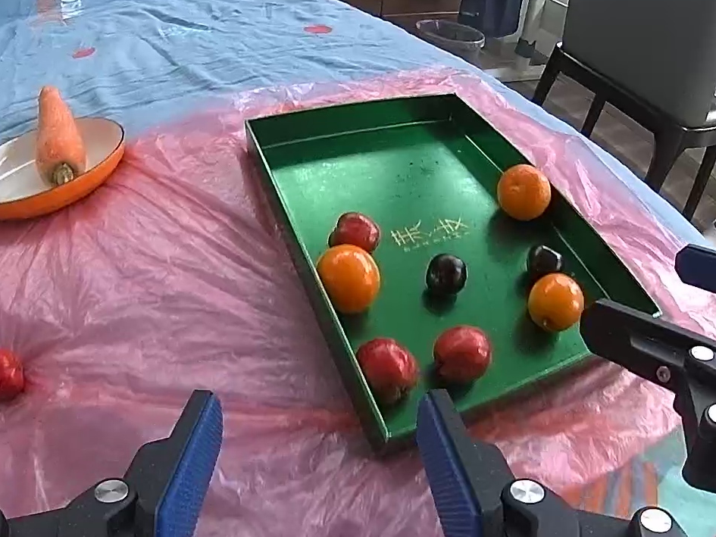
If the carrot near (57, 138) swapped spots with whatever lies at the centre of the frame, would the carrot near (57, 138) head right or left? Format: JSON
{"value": "right"}
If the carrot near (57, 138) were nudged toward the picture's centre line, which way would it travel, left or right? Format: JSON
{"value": "right"}
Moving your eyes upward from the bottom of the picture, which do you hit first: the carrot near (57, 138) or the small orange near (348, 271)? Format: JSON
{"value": "the small orange"}
